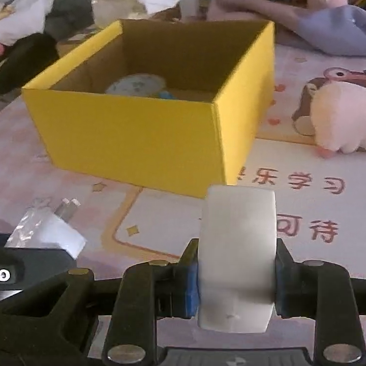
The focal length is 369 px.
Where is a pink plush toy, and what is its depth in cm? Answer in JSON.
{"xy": [354, 122], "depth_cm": 38.7}
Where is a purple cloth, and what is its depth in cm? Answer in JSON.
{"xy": [354, 29], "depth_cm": 60.0}
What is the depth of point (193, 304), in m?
0.10
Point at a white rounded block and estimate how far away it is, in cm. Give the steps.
Location: (238, 255)
Edge pixels: (197, 257), (274, 261)
Span in the image = sqrt((274 - 197)**2 + (261 - 257)**2) = 77 px
Physical span ~ 2.4 cm
Distance from the camera = focal length * physical span / span in the image = 369 * 2.4 / 77 = 11.5 cm
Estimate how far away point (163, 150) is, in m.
0.35
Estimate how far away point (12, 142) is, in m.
0.49
